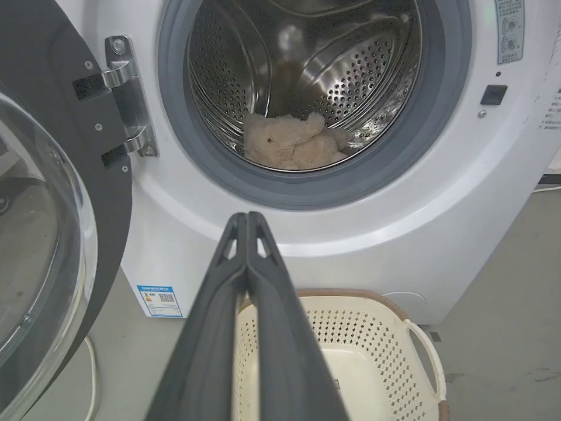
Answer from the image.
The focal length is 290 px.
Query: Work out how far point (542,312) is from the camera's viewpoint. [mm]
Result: 664 mm
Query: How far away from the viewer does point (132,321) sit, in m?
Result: 0.611 m
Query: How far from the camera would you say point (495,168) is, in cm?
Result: 36.5 cm
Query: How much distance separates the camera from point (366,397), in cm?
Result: 52.0 cm
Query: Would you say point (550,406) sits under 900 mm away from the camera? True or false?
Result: true
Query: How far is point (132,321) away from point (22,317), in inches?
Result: 15.6 in
